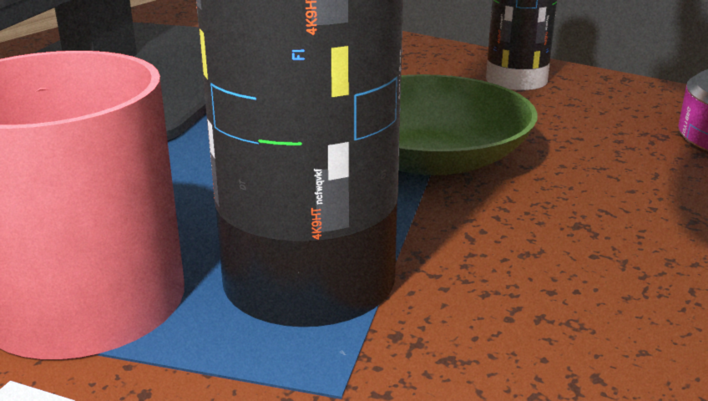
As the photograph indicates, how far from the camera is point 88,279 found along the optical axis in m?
0.29

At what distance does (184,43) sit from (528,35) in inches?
10.39

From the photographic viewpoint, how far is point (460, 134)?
48.2 centimetres

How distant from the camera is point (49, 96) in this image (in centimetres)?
33.6

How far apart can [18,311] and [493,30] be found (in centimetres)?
38.3

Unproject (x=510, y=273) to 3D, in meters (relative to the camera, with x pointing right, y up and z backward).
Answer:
(0.070, -0.033, -0.357)

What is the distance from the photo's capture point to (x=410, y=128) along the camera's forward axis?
491 mm

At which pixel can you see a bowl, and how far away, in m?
(458,124), 0.491 m

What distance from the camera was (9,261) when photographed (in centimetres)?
28.4

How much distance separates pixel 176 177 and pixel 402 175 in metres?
0.12

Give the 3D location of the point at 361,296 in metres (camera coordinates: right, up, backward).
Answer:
(0.003, -0.039, -0.323)

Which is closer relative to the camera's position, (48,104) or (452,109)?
(48,104)

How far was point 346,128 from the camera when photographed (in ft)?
0.93

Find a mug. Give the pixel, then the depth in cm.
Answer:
(84, 205), 27.8 cm

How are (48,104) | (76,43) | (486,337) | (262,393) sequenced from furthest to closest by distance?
1. (76,43)
2. (48,104)
3. (486,337)
4. (262,393)

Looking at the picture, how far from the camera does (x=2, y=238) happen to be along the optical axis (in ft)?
0.92

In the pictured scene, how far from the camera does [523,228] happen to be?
39.3 centimetres

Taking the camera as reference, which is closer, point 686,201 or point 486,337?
point 486,337
